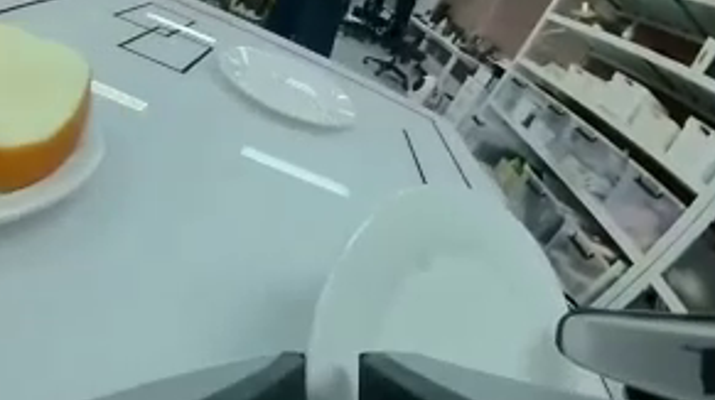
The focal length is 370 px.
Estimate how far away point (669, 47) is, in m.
2.125
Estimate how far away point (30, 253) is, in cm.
12.3
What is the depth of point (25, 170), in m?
0.135
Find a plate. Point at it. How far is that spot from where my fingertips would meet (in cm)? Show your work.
Where the fingertips would meet: at (357, 343), depth ≈ 11.0 cm
Plate: at (271, 79), depth ≈ 38.7 cm
Ahead = object depth - fingertip depth = 38.7 - 11.0 = 27.7 cm
Right of the fingertips ≈ -7.2 cm
Down from the fingertips ≈ -15.3 cm
Distance = √(ahead² + right² + down²) = √(27.7² + (-7.2)² + (-15.3)²) = 32.5 cm
